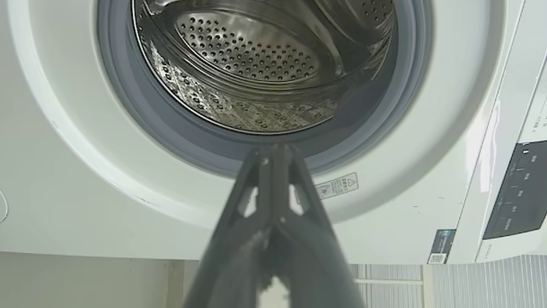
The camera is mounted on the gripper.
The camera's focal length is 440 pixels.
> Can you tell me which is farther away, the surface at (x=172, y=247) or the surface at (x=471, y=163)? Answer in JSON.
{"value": "surface at (x=172, y=247)"}
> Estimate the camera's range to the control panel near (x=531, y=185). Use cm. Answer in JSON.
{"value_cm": 54.3}
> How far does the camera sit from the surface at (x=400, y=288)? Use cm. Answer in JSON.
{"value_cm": 203.7}
